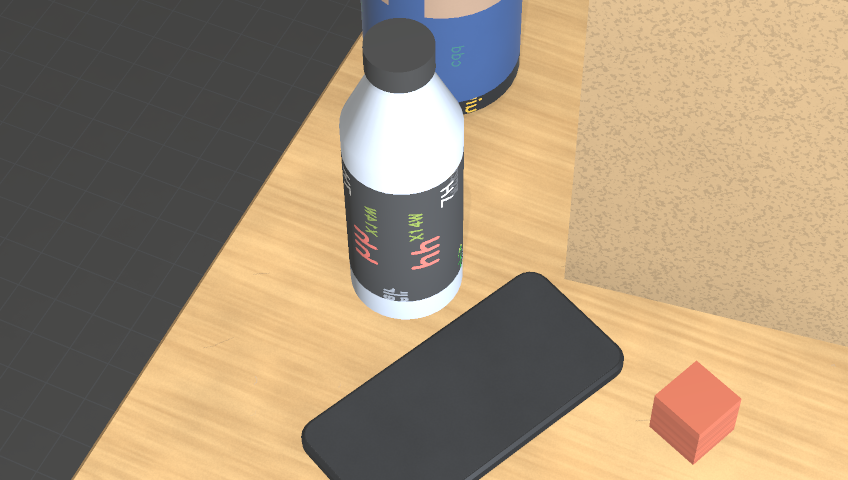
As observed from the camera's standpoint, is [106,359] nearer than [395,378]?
No

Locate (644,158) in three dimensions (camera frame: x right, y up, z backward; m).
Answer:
(0.095, 0.035, -0.777)

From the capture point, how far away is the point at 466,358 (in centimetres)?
83.0

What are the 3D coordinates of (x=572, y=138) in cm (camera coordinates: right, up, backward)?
(7.5, 5.1, -91.6)

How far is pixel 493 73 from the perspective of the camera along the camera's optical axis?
2.968ft

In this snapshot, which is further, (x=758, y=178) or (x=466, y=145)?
(x=466, y=145)

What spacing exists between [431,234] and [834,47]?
0.666 feet

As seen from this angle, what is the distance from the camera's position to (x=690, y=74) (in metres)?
0.73

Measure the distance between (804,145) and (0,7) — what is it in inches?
54.12

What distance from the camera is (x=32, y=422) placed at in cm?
164.8

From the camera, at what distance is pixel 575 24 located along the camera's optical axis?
96.2 cm

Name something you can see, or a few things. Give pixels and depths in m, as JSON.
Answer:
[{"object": "bottle", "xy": [403, 175], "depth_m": 0.764}]

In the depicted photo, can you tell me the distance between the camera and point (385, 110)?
29.46 inches

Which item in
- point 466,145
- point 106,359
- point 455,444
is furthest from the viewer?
point 106,359

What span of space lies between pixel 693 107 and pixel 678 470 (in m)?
0.17

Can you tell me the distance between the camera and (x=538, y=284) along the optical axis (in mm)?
854

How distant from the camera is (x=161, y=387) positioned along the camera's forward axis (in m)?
0.83

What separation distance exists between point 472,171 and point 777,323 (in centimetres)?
17.0
